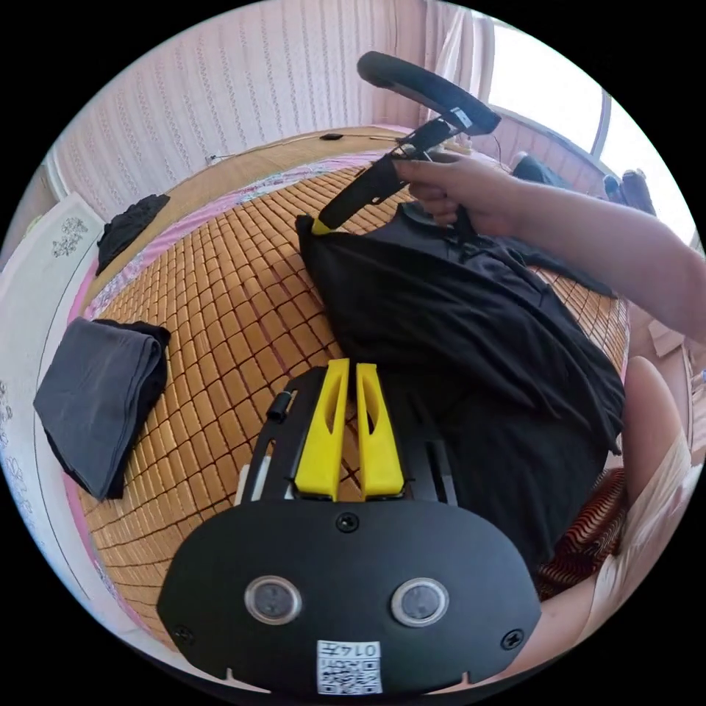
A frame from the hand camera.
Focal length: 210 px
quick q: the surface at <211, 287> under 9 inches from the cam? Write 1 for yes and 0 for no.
0

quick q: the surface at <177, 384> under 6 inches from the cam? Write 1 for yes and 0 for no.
0

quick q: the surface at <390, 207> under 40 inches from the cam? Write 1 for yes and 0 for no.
1

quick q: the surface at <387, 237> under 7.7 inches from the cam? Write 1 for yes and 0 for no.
0

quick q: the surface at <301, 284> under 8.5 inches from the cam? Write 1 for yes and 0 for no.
0

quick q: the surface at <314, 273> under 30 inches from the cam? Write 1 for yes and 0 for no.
1

